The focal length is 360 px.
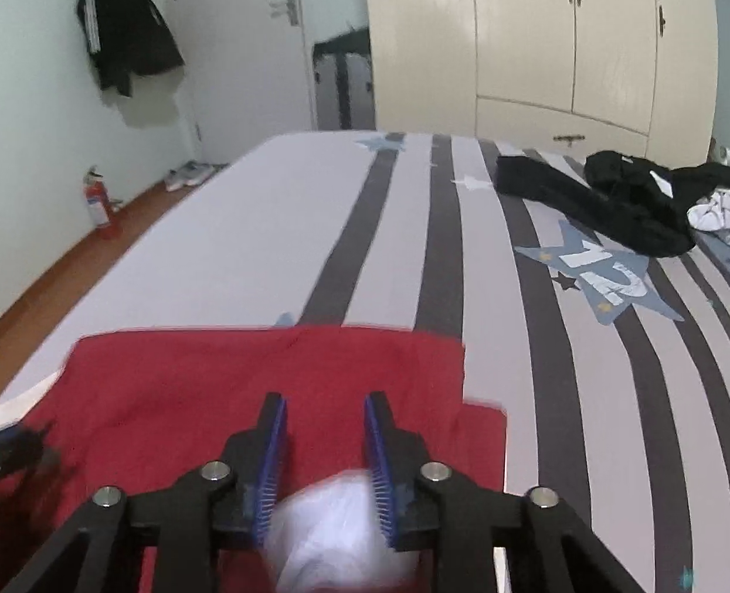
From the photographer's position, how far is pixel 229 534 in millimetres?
58

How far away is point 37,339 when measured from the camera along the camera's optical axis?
0.92 meters

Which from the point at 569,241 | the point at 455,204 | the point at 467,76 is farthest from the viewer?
the point at 467,76

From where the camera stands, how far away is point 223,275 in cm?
36.4

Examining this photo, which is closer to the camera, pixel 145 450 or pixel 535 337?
pixel 145 450

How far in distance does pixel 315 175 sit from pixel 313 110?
151.7 centimetres

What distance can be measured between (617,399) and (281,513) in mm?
265

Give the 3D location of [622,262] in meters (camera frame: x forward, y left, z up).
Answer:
(0.378, -0.334, 0.046)

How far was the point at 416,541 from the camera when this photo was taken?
0.212 feet

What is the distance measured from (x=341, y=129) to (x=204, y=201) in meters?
1.12

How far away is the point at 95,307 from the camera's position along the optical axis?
32.9 cm

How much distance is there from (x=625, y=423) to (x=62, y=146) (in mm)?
1980

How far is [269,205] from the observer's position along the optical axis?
0.49m

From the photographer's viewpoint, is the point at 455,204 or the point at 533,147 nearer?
the point at 455,204

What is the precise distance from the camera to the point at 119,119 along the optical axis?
1.43 m

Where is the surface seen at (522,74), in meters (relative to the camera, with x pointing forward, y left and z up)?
(1.083, -0.612, 0.828)

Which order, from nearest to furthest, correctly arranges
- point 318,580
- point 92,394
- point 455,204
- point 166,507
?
point 166,507
point 318,580
point 92,394
point 455,204

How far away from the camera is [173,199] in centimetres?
174.9

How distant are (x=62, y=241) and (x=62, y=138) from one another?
49.7cm

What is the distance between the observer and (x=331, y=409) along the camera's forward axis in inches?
5.83

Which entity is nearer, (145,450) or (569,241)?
(145,450)

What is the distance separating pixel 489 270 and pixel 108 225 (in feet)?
5.75

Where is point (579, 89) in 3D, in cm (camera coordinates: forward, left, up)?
(104.9, -84.9, 79.5)
